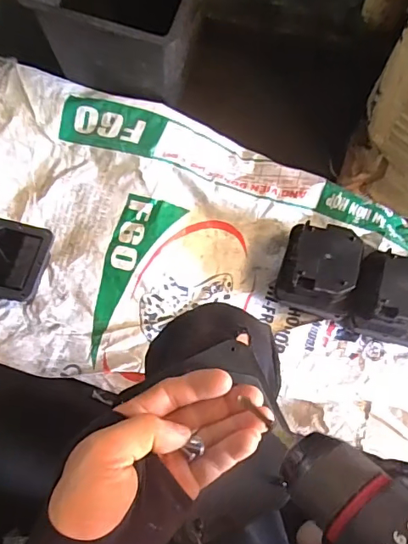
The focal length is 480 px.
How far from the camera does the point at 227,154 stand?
94.9cm

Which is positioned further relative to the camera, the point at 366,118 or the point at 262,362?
the point at 366,118

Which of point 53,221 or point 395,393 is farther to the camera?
point 53,221

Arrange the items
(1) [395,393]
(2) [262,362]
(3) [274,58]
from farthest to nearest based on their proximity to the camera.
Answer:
(3) [274,58] > (1) [395,393] > (2) [262,362]

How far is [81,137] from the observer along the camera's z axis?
0.956 meters

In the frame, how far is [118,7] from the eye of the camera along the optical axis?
0.999 metres

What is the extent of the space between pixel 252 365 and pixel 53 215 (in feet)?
2.156

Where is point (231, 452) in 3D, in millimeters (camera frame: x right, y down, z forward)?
(17, 110, 275)

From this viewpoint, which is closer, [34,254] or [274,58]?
[34,254]

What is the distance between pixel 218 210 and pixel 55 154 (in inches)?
13.12

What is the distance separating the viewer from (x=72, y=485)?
9.42 inches

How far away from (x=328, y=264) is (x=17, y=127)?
0.647m

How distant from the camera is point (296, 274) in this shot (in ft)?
2.640

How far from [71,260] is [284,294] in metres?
0.405

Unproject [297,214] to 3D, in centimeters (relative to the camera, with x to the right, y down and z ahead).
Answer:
(17.1, -9.9, 90.8)

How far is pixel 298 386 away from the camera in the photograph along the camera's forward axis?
2.694 feet

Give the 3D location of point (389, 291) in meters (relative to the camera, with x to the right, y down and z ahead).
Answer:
(0.303, 0.036, 0.787)

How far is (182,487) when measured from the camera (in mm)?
277

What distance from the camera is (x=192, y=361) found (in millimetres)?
414

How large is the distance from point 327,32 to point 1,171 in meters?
0.706

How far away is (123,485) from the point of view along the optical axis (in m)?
0.240

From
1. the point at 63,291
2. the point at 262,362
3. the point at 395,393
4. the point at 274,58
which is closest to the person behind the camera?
the point at 262,362

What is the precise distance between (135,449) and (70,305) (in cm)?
66.1
